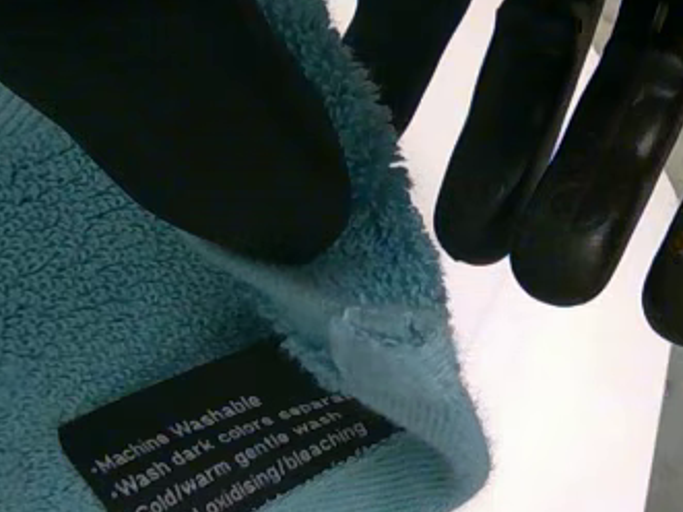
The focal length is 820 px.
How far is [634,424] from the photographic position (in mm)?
375

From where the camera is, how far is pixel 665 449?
70.5 cm

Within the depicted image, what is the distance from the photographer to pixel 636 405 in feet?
1.254

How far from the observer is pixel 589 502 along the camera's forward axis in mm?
318
